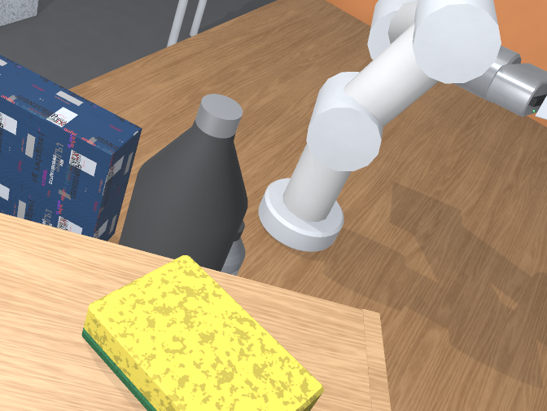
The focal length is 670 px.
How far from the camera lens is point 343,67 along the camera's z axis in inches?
51.01

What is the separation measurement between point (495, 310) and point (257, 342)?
2.078 feet

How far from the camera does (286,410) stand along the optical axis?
0.331 m

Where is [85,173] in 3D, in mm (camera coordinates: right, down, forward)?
(-186, -32, 656)

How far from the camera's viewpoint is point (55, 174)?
67.1 cm

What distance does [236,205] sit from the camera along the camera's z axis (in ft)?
1.631

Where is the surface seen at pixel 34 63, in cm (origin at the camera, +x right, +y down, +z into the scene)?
(-76.5, -45.5, 213.0)

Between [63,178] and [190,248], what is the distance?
0.783 ft

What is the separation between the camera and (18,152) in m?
0.672

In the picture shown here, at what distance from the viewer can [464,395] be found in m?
0.774

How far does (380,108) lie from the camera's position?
29.27 inches

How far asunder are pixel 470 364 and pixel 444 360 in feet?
0.120

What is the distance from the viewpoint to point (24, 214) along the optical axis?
719mm

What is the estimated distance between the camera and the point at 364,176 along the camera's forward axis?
40.92 inches

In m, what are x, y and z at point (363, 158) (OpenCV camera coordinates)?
(0.103, -0.053, 0.768)
